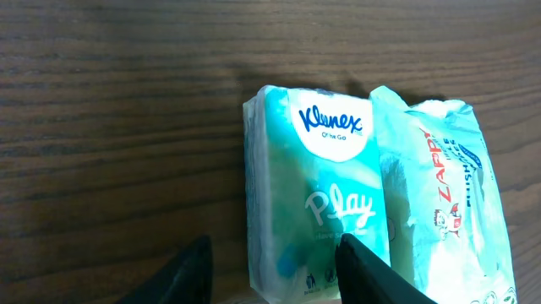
**To place a cup beside the Kleenex tissue pack at (x=314, y=191) on the side away from the Zappy wipes pack at (x=450, y=240), should it go right or left of the Kleenex tissue pack at (x=314, y=191) in the image?**
left

**Splitting the picture with one vertical line so the Zappy wipes pack at (x=450, y=240) and the Kleenex tissue pack at (x=314, y=191) land on different sides, which side gets the Kleenex tissue pack at (x=314, y=191): right or left?**
left

